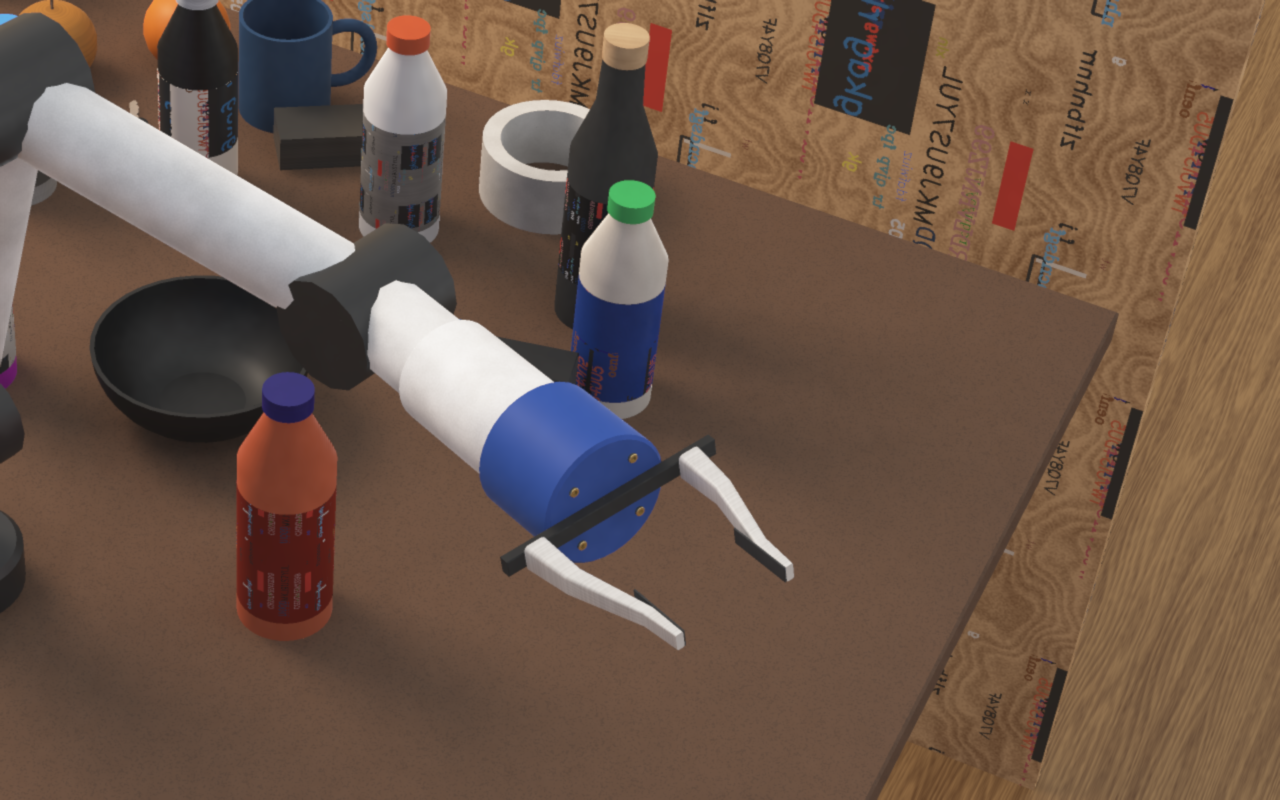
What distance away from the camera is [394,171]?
1.916 metres

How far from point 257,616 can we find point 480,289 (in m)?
0.374

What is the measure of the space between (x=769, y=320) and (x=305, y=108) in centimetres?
39.0

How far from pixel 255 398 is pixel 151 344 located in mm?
81

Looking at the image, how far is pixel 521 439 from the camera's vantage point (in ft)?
4.135

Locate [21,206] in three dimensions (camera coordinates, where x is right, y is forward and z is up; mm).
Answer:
(-323, 1423, 101)

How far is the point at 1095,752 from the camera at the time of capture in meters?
2.734

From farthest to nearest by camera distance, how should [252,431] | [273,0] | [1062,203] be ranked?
[1062,203]
[273,0]
[252,431]

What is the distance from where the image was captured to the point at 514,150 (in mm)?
2040

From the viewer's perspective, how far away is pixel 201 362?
6.036 feet

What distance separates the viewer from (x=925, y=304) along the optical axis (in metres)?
1.974

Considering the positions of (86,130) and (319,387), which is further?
(319,387)

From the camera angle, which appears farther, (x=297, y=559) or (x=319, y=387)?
(x=319, y=387)

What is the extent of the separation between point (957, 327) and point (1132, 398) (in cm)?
45.1

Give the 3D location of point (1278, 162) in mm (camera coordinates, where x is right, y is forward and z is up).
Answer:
(835, 3559, 310)

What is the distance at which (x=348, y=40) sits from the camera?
249.3cm

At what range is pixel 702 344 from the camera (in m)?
1.915
